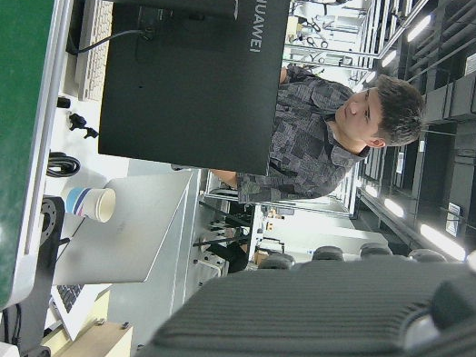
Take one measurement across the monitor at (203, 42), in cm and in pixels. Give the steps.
True span ~ 30.8 cm
Opposite edges: (113, 31), (282, 52)
Span in the image = sqrt((282 - 113)**2 + (52 - 31)**2) = 170 px
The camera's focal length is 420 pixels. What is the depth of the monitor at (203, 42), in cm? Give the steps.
Depth = focal length * true span / span in the image = 420 * 30.8 / 170 = 76.1 cm
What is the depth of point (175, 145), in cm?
77.3
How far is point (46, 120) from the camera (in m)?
0.318
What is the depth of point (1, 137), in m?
0.283
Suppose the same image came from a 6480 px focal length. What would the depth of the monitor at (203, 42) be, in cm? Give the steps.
Depth = focal length * true span / span in the image = 6480 * 30.8 / 170 = 1174.0 cm
